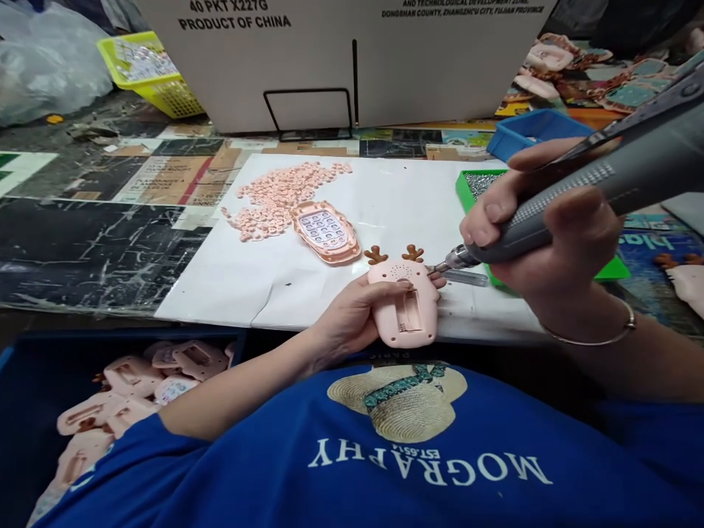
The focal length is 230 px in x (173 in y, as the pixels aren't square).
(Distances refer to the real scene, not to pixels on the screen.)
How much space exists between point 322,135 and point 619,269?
56.3cm

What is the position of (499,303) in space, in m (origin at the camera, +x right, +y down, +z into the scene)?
(0.184, 0.066, 0.277)

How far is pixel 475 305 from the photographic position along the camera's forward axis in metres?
0.278

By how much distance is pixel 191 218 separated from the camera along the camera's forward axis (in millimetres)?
380

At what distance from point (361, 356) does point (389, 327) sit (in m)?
0.101

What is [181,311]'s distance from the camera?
301 mm

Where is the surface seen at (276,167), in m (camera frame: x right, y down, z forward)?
(-0.134, -0.228, 0.423)

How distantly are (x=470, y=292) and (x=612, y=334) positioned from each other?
5.34 inches

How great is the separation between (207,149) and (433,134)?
1.491ft

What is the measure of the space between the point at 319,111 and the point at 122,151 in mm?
405

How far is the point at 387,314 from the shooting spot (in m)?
0.224

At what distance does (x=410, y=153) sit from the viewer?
1.436 ft

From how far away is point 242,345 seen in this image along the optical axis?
16.72 inches

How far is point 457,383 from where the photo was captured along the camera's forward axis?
0.202 metres

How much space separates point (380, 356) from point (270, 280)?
0.191m

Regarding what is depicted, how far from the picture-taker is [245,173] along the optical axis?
0.422 m

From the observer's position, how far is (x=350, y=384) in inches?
8.03

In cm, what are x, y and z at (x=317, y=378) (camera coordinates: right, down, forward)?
(-3.2, 14.2, 21.9)
